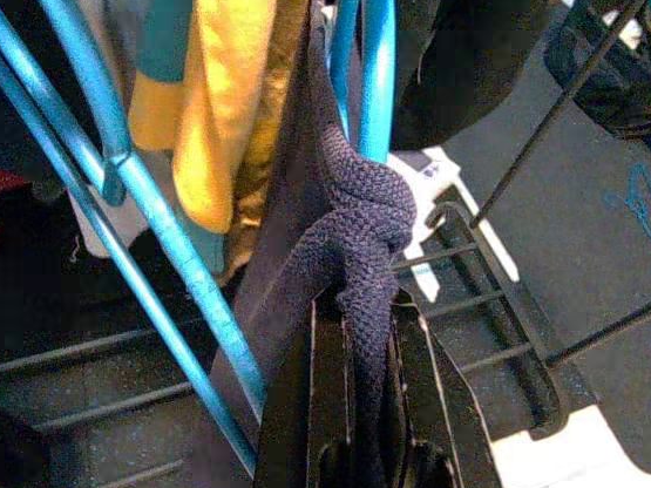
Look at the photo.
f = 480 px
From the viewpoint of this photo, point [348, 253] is eighty-seven millimetres away.
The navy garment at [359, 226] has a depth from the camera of eighty-eight millimetres.
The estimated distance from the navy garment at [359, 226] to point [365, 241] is three millimetres.
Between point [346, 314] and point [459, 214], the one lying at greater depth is point [459, 214].
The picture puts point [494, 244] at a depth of one thousand eighty-one millimetres.
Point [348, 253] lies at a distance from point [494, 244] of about one thousand sixty-four millimetres.
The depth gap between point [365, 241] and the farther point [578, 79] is five hundred sixty-eight millimetres.
